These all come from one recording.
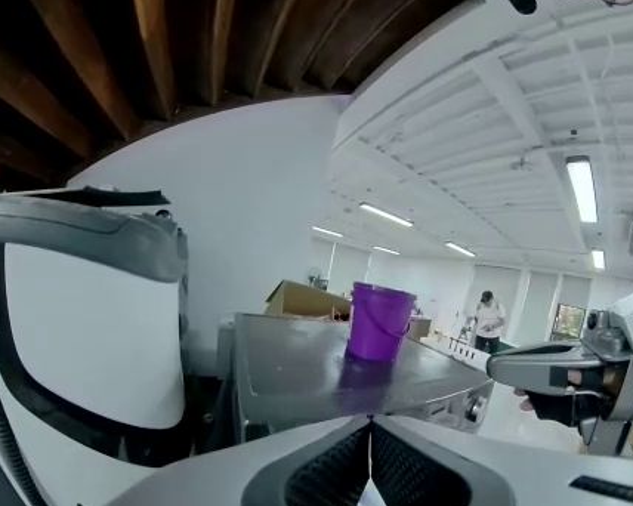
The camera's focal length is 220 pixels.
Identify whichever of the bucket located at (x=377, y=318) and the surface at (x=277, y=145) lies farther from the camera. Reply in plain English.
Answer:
Of the bucket located at (x=377, y=318) and the surface at (x=277, y=145), the more distant from the viewpoint is the surface at (x=277, y=145).
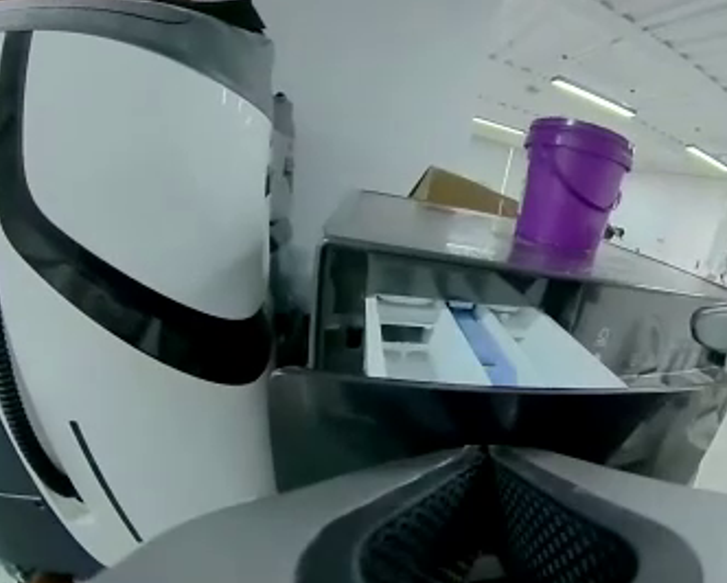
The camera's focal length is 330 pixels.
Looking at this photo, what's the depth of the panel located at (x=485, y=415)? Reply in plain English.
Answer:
The panel located at (x=485, y=415) appears at a camera distance of 11 centimetres.
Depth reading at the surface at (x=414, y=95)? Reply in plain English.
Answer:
From the viewpoint of this photo, the surface at (x=414, y=95) is 146 centimetres away.
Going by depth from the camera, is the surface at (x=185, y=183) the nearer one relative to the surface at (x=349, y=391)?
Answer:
No
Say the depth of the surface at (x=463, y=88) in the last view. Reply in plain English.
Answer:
Looking through the camera, the surface at (x=463, y=88) in the last view is about 146 centimetres away.
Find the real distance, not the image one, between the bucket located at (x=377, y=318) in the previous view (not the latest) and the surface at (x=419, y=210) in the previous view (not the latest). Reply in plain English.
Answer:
The bucket located at (x=377, y=318) in the previous view (not the latest) and the surface at (x=419, y=210) in the previous view (not the latest) sit about 413 centimetres from each other.
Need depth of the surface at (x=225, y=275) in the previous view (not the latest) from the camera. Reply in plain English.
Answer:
The surface at (x=225, y=275) in the previous view (not the latest) appears at a camera distance of 157 centimetres.
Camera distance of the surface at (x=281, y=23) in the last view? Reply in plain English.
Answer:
The distance from the camera to the surface at (x=281, y=23) in the last view is 129 centimetres.
